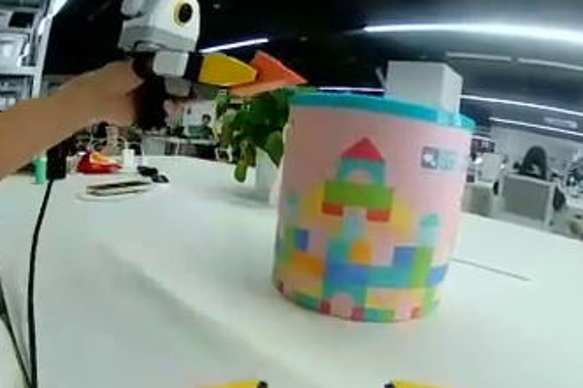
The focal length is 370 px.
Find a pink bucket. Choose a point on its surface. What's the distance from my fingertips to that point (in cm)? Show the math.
Where the fingertips would meet: pixel (340, 366), depth ≈ 12.8 cm
Pink bucket: pixel (364, 229), depth ≈ 31.9 cm
Ahead = object depth − fingertip depth = 31.9 − 12.8 = 19.1 cm
Right of the fingertips ≈ 3.6 cm
Down from the fingertips ≈ -4.4 cm
Total distance = √(ahead² + right² + down²) = √(19.1² + 3.6² + (-4.4)²) = 19.9 cm
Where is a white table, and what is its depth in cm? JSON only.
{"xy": [564, 369], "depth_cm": 25.0}
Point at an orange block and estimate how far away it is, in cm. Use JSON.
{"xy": [276, 67], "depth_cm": 28.9}
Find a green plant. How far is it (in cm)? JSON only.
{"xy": [253, 125], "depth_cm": 81.1}
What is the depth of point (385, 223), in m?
0.317
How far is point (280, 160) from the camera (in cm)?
77.3
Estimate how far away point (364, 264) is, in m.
0.325
